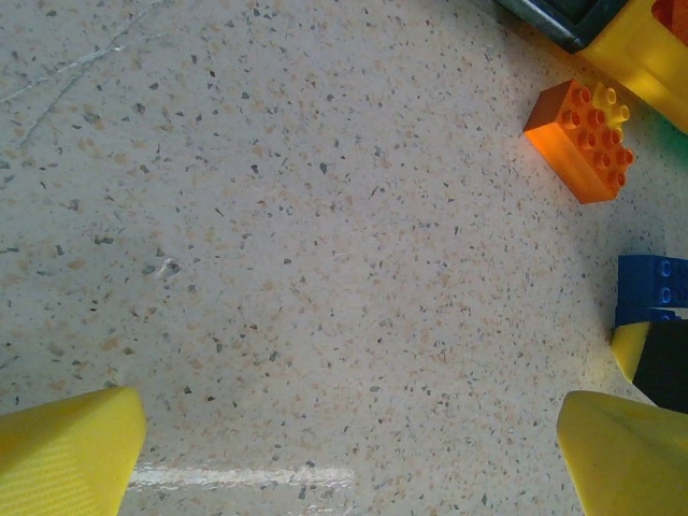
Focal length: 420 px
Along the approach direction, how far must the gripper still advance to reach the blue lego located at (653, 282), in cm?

Approx. 15.0 cm.

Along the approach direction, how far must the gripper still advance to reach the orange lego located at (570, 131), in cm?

Approx. 15.3 cm.

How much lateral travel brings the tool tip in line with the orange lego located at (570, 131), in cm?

Just about 11.2 cm right.

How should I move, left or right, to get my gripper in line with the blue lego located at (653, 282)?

Right for the blue lego located at (653, 282).

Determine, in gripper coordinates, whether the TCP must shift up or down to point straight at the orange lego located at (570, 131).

The gripper should go up.

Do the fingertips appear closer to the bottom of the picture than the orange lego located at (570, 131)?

Yes.

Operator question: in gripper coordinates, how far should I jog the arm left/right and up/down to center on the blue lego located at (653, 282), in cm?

Go 18.1 cm right and 5.3 cm down.

